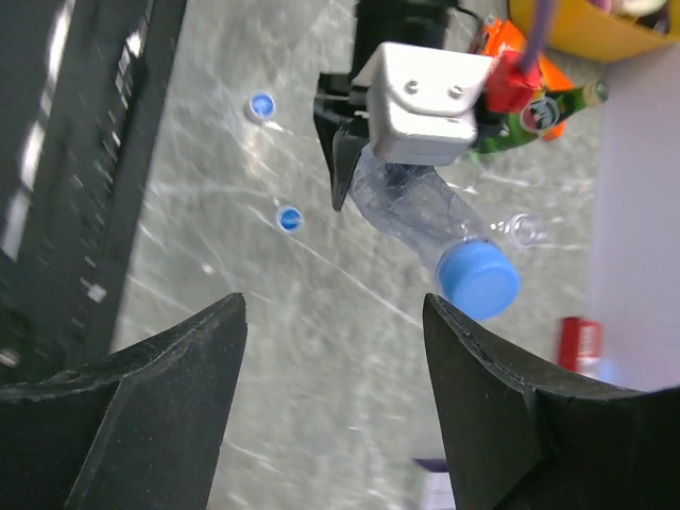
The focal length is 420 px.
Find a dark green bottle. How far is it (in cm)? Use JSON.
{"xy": [550, 108], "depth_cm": 49.2}
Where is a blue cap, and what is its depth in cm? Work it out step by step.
Position in the image: (478, 278)
Opposite edges: (449, 250), (507, 307)
Size in pixels = sqrt((507 - 449)^2 + (307 - 250)^2) = 81 px
Real size ≈ 3.3 cm
Distance from the camera = focal length * real size / size in pixels = 420 * 3.3 / 81 = 17.1 cm
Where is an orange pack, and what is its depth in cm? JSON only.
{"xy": [502, 34], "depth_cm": 61.1}
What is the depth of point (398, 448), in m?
0.54
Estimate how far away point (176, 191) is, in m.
0.43
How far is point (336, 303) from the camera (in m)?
0.51
